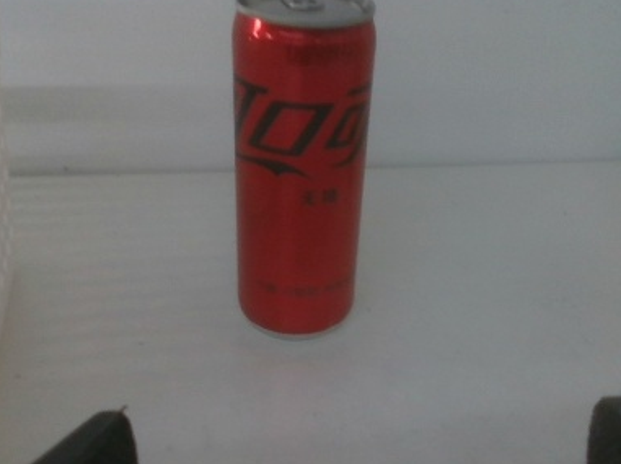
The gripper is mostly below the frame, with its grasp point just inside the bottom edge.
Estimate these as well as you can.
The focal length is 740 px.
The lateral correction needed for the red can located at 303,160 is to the left.
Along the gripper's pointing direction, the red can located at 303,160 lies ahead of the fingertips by 18.3 cm.
